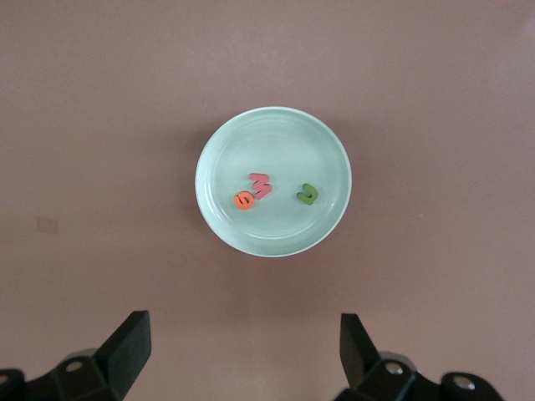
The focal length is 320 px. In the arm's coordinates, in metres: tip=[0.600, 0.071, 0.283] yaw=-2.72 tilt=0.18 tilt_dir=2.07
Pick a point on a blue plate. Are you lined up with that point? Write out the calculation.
Blue plate: at (282, 144)
Spot straight below the gripper: (256, 186)
Offset right in the picture ≈ 0.036 m
Offset up in the picture ≈ 0.055 m
Picture right, in the arm's axes = (cos(yaw), sin(yaw)) = (cos(-2.72), sin(-2.72)) = (-0.912, -0.409)
Picture up, in the arm's axes = (-sin(yaw), cos(yaw)) = (0.409, -0.912)
Move = offset right · picture right + offset up · picture up = 0.036 · (-0.912, -0.409) + 0.055 · (0.409, -0.912) = (-0.010, -0.065) m
Target = tip + move = (0.600, 0.071) + (-0.010, -0.065) = (0.590, 0.006) m
Distance to move = √((-0.010)² + (-0.065)²) = 0.066 m
Lined up (within 0.02 m)? 0.066 ≥ 0.02, so no
